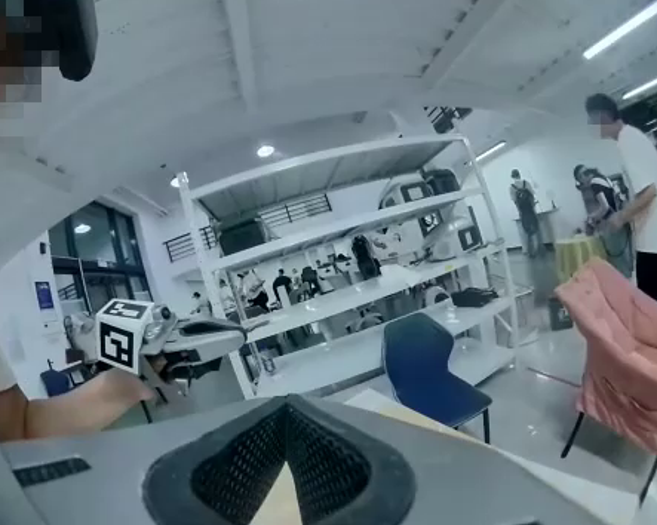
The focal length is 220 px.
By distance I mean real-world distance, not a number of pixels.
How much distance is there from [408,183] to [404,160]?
236mm

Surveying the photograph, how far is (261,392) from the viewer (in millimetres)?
1087

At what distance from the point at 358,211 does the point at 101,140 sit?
16.495 feet

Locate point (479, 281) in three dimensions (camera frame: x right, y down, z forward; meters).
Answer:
(1.289, 0.129, 1.766)

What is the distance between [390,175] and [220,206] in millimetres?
1326

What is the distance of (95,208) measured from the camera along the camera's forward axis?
333.1 cm

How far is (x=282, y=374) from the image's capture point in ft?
4.255

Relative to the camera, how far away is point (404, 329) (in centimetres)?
114.8

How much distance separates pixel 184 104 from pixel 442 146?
1.880 meters

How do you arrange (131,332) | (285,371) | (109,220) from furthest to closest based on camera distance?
1. (109,220)
2. (285,371)
3. (131,332)

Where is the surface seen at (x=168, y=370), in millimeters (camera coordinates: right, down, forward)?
(-195, 131, 210)

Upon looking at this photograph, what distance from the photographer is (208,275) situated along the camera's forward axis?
935mm

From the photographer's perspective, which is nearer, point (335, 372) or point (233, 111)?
point (335, 372)

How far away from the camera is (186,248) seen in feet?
18.655

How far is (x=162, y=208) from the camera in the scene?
16.750ft

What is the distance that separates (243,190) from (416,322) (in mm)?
1201

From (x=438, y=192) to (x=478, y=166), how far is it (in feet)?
1.101

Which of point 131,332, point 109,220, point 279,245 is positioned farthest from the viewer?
point 109,220

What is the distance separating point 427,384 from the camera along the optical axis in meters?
1.060

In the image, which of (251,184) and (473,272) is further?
(473,272)

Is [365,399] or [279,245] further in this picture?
[279,245]

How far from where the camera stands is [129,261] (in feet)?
13.982

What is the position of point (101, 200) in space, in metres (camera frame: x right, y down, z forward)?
(-4.955, -1.578, 3.425)
